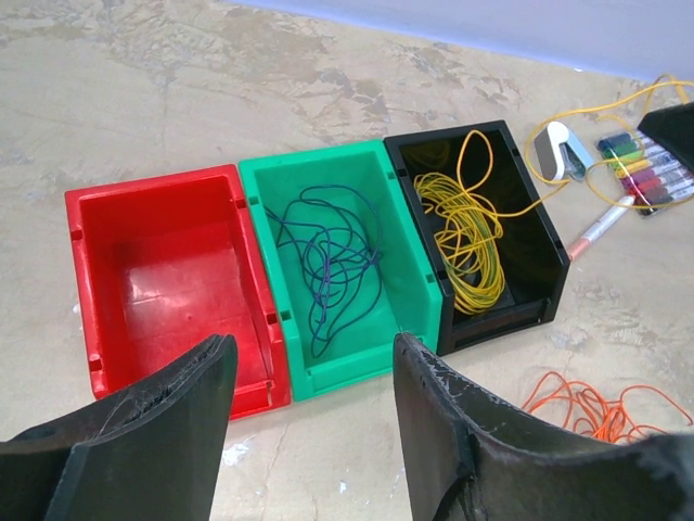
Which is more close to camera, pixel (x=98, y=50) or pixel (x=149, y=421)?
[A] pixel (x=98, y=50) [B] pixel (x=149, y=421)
B
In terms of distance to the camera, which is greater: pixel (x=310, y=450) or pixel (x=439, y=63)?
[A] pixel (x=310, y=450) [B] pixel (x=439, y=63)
B
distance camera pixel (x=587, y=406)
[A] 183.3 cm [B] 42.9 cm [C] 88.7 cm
B
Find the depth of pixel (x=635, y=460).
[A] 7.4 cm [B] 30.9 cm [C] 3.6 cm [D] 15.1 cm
C
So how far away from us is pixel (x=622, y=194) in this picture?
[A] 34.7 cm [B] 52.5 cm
B
